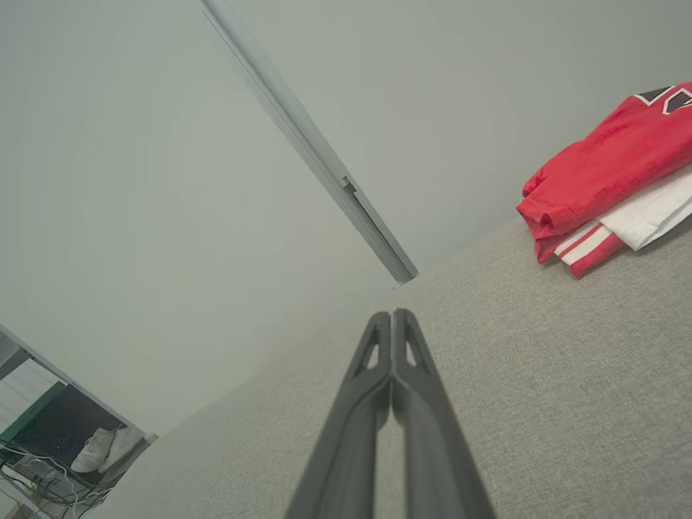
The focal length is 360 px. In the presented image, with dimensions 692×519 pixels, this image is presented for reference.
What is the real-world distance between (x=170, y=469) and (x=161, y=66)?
0.687 meters

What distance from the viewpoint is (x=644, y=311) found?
19.7 cm

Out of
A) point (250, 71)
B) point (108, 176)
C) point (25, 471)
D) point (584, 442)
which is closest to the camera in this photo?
point (584, 442)

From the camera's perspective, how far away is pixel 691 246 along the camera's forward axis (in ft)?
0.704

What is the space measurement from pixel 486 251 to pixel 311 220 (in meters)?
0.457

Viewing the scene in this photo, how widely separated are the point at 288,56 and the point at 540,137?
46.8 cm

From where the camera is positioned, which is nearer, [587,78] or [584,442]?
[584,442]

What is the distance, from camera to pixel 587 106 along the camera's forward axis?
1.939 ft

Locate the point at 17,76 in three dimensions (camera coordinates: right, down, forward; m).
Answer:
(-0.648, -0.360, 0.768)

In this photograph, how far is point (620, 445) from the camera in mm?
151

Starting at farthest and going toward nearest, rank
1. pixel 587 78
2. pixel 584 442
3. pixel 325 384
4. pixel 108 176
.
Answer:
pixel 108 176 > pixel 587 78 > pixel 325 384 > pixel 584 442

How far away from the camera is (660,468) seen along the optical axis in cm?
13.4

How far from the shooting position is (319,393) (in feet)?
1.211

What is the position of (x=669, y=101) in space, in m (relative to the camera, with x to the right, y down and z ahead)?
(0.279, -0.138, 0.283)

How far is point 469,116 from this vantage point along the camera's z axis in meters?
0.638

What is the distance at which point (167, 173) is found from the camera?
80.2 centimetres

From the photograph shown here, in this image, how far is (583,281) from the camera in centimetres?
25.3

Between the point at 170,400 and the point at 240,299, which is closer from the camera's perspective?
the point at 240,299

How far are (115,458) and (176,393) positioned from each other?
1057mm

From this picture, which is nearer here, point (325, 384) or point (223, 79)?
point (325, 384)

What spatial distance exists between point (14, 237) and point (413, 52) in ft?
3.343

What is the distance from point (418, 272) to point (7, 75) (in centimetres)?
91.9

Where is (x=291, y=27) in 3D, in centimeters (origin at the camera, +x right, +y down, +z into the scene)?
(-9.1, -39.0, 63.8)
